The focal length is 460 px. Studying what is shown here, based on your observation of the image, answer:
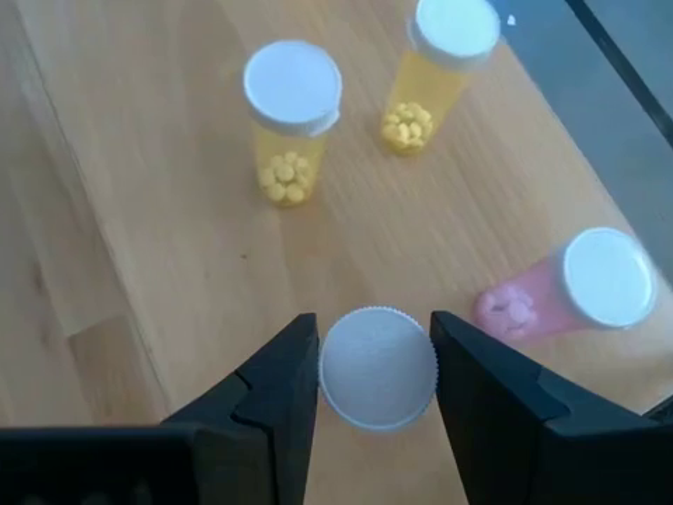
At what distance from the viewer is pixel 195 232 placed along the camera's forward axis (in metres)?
0.168

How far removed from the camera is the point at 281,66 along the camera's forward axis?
0.398 feet

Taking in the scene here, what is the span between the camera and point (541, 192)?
192 mm

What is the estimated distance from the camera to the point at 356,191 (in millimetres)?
180

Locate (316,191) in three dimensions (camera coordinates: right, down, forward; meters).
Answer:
(-0.008, -0.024, 0.178)

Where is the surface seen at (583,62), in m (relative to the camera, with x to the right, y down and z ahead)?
(0.850, -0.653, 1.550)

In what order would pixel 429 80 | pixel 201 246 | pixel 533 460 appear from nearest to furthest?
pixel 533 460
pixel 429 80
pixel 201 246

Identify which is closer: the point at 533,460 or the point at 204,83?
the point at 533,460

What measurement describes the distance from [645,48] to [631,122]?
335 mm

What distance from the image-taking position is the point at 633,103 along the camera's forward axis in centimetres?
153.4

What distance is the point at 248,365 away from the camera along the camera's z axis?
0.077 meters

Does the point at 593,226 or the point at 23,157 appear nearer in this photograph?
the point at 593,226

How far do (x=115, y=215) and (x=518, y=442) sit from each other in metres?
0.152

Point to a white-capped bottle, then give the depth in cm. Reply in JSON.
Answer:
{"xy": [376, 368], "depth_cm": 9.7}

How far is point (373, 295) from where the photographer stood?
17.0cm

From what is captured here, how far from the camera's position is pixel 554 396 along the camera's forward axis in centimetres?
6.6

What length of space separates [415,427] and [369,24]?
0.171 meters

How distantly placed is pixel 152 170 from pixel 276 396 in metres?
0.133
